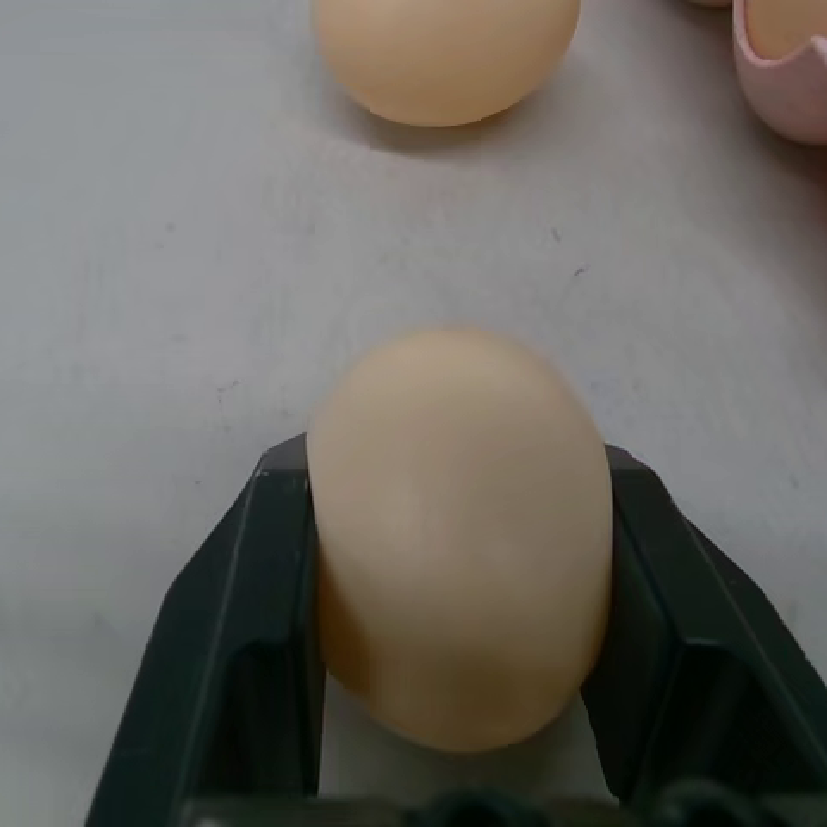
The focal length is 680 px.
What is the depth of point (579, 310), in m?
0.116
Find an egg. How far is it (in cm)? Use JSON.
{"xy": [460, 481], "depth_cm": 6.6}
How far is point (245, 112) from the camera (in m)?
0.138
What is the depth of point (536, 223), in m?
0.125
